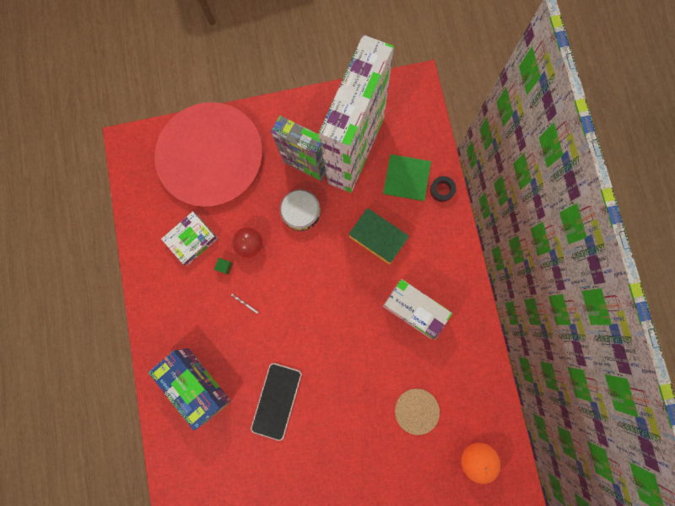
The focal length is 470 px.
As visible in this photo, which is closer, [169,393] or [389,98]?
[169,393]

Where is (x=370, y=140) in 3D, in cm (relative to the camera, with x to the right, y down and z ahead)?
(7.0, -23.5, 99.0)

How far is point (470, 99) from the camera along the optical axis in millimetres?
1793

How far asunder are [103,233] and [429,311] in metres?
1.367

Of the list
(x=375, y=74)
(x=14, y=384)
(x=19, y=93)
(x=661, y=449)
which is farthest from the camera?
(x=19, y=93)

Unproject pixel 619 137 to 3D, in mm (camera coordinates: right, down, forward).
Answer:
(1041, -425, 1749)

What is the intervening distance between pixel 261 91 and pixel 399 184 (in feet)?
3.363

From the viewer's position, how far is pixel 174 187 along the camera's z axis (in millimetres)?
1036

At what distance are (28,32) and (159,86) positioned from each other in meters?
0.599

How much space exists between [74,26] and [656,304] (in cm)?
243.6

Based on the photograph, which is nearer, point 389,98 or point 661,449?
point 661,449

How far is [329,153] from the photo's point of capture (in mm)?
837

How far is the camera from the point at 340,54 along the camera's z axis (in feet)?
6.040

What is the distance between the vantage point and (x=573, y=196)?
991 millimetres

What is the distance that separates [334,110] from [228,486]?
0.756m

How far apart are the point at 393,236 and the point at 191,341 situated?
478 mm

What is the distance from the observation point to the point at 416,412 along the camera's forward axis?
0.958 meters

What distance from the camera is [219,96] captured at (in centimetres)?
183.4

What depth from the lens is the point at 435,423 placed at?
95.4cm

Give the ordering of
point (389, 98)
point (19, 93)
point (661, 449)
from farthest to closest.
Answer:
point (19, 93) > point (389, 98) > point (661, 449)

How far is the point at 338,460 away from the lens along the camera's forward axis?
954 mm

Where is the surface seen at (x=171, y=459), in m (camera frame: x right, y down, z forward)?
(-0.338, 0.421, 0.967)
